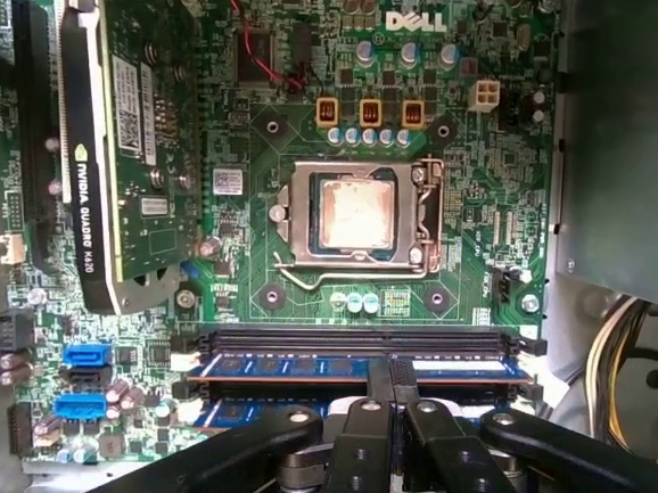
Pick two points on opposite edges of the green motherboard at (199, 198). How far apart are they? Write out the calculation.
Physical size ~ 24.4 cm
Endpoints: (3, 198), (549, 198)
Size in pixels = 549 - 3 = 546 px
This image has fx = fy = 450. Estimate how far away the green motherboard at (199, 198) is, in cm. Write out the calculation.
Depth = focal length * physical size / size in pixels = 450 * 24.4 / 546 = 20.1 cm
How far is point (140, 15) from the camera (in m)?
0.14
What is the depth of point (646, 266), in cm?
15.2
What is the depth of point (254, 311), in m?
0.20
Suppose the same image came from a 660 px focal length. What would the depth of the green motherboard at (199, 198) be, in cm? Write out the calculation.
Depth = focal length * physical size / size in pixels = 660 * 24.4 / 546 = 29.5 cm
